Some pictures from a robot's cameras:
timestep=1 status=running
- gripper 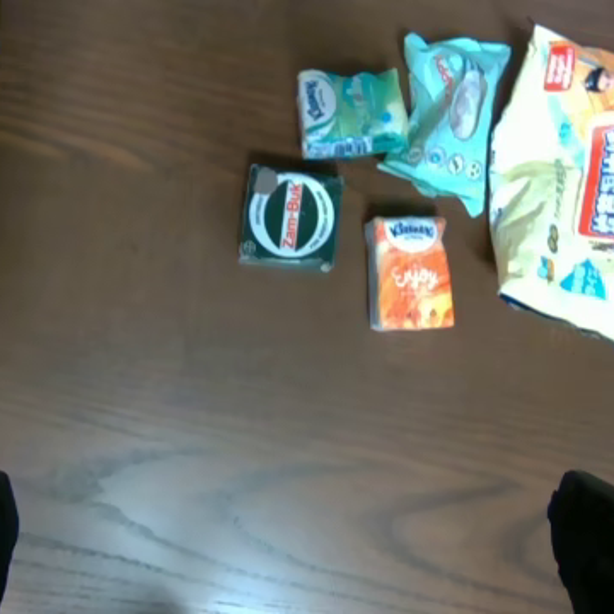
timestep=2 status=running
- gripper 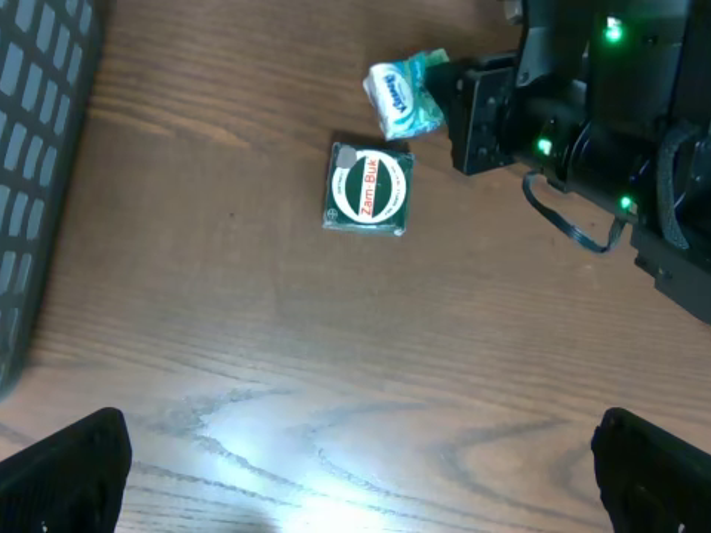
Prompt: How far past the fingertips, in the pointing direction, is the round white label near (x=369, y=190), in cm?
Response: Approx. 28.1 centimeters.

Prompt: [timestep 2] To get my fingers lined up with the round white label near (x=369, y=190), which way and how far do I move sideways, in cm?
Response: 0.8 centimeters to the right, approximately.

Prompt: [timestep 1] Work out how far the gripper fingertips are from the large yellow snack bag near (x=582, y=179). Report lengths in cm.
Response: It measures 37.6 centimeters.

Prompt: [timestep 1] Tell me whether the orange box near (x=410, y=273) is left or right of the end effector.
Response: From what I can see, right.

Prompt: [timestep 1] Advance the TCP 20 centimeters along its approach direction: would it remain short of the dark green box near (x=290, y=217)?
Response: Yes

